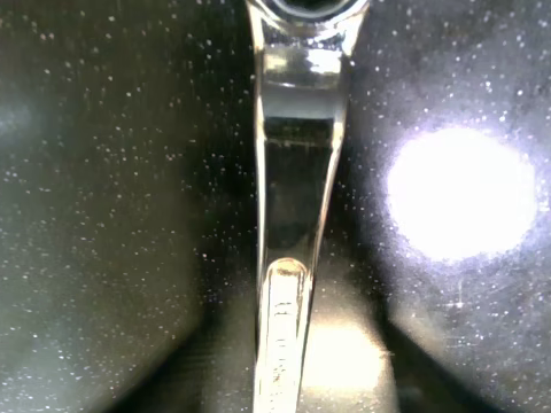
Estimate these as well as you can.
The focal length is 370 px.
Pixel (382, 139) is at a depth of 78 mm.
From where the picture was taken, pixel (124, 337) is about 102 mm away.
From where the picture was taken, pixel (277, 308) is about 96 mm away.
The segment joining pixel (137, 122) and pixel (72, 320) has a length of 59 mm.
